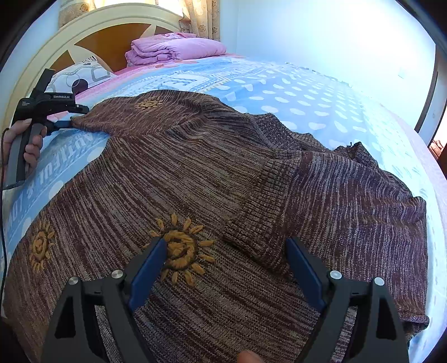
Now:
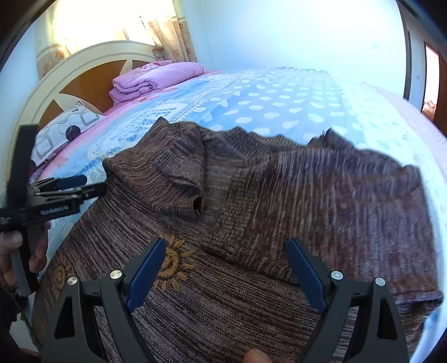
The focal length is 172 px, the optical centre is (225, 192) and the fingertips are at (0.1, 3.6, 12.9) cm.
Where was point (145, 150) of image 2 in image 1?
[158, 116]
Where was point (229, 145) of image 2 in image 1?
[259, 130]
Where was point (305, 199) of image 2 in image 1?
[332, 207]
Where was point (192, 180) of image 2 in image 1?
[213, 158]
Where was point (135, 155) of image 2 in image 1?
[146, 118]
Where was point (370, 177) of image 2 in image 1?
[387, 199]
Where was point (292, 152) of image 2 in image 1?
[325, 155]
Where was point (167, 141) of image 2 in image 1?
[186, 111]
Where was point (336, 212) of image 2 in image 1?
[358, 225]
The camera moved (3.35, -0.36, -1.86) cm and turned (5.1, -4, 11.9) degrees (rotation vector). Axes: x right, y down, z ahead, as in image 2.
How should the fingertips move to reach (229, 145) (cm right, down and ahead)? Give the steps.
In image 1: (259, 130)
Lens distortion: small
Without the rotation = (259, 130) rotated by (-5.1, 4, -11.9) degrees = (259, 139)
Shift in x = 259 − 229 = 30 px
Pixels from centre = 259 − 225 = 34 px
Depth = (focal length × move right − pixels from centre × move ahead) / shift = (172 × 3.35 − 34 × (-1.86)) / 30 = (576.2 − (-63.24)) / 30 = 639.44 / 30 = 21.3 cm
Right of the camera ≈ 0.6 cm
Down from the camera ≈ -6.0 cm
From the fingertips = (right, down, depth) − fingertips = (0.6, -6.0, 21.3) − (0.1, 3.6, 12.9) = (0.5, -9.6, 8.4) cm
Between the fingers? no
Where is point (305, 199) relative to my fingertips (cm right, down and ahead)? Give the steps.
In image 1: (332, 207)
Lens distortion: too large to triangulate
Depth by eye ≈ 13.8 cm
Right of the camera ≈ 7.0 cm
Down from the camera ≈ 0.7 cm
From the fingertips = (right, down, depth) − fingertips = (7.0, 0.7, 13.8) − (0.1, 3.6, 12.9) = (6.9, -2.9, 0.9) cm
Between the fingers? no
